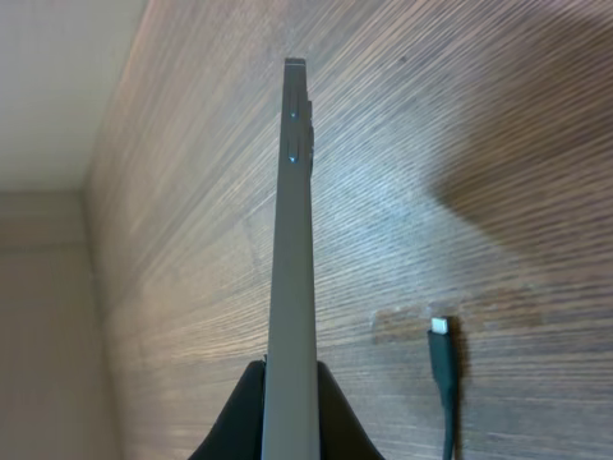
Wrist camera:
Input: I want to know how far pixel (247, 387) is from the camera. Give it in centimeters. Leave out the unit.
Output: 7.6
Input: What distance separates pixel (591, 224) from the camera? Give it in centimeters. Leave out the unit.
Output: 14.2
Input: Would you say pixel (101, 267) sits under 30 cm away from the camera?
Output: No.
Input: From the viewpoint of this shot, is pixel (82, 101) under 20 cm away?
Output: No.
Input: How much distance separates the camera from pixel (598, 179)? Give it in centimeters. Leave out the unit.
Output: 13.9
